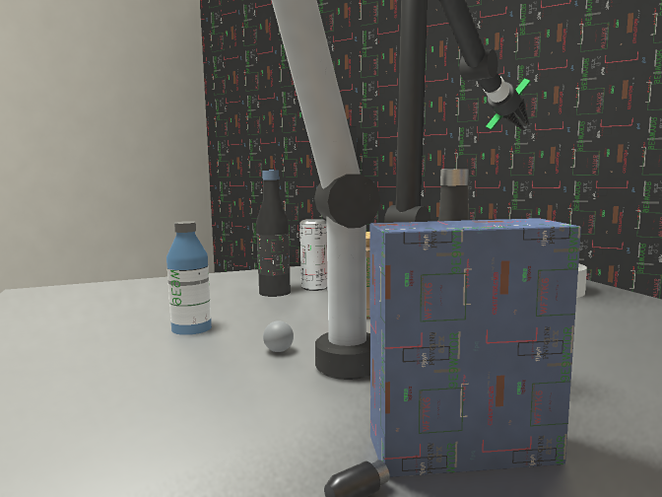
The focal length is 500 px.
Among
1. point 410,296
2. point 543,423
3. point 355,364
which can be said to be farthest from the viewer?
point 355,364

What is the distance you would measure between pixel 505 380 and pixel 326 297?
553 mm

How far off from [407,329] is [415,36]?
22.06 inches

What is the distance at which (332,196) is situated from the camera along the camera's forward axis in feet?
1.73

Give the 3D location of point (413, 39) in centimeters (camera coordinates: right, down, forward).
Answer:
(12.6, -31.9, 77.2)

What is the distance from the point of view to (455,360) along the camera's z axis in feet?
1.23

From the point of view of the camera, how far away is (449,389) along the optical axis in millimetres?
379

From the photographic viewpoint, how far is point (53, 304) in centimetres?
89.5

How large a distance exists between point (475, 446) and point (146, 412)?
12.26 inches

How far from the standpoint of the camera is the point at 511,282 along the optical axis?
37.1 cm

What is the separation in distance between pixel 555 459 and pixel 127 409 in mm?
393

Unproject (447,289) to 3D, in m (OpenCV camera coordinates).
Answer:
(0.085, 0.030, 0.367)

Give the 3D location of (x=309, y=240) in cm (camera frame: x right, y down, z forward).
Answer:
(-4.0, -1.6, 94.6)

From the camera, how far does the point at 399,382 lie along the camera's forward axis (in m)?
0.37

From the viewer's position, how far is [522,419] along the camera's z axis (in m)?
0.39

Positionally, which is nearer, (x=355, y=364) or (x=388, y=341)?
(x=388, y=341)

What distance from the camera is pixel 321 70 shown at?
515mm

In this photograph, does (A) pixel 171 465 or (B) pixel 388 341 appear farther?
(A) pixel 171 465

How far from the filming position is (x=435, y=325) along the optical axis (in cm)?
37.0

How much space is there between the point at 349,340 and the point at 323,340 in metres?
0.04

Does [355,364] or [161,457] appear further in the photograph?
[355,364]

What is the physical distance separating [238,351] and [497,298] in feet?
1.26

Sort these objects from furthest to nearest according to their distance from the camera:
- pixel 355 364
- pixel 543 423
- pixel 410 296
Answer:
pixel 355 364, pixel 543 423, pixel 410 296
